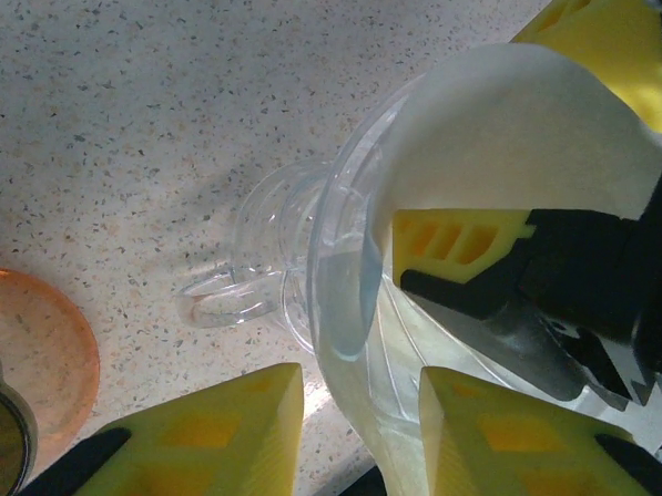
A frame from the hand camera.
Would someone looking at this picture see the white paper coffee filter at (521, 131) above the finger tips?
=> yep
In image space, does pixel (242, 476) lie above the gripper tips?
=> nope
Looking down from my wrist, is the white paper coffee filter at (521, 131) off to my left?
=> nope
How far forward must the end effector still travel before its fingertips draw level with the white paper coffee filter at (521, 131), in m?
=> 0.046m
